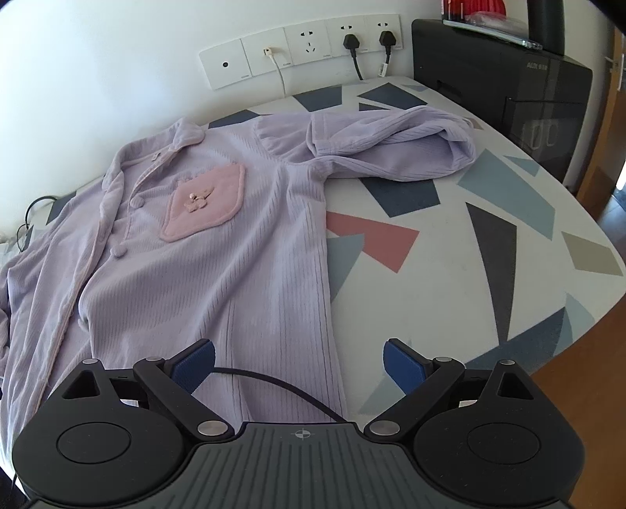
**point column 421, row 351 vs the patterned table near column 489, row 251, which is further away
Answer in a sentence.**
The patterned table near column 489, row 251, it's more distant.

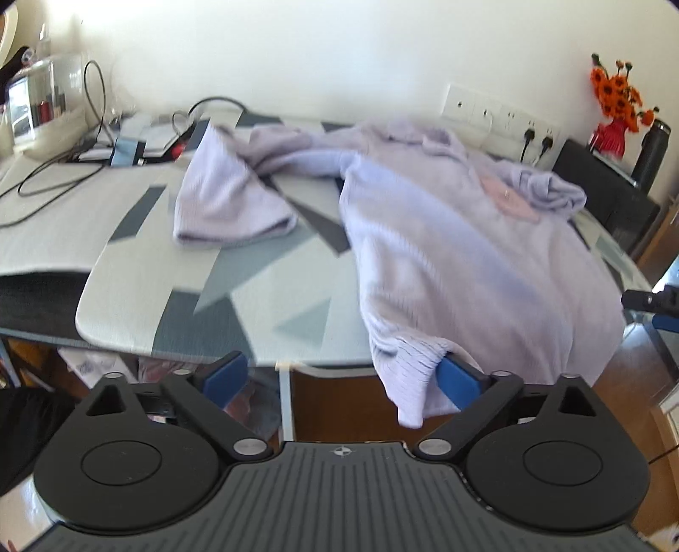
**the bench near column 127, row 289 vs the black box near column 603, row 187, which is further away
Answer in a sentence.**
The black box, it's more distant.

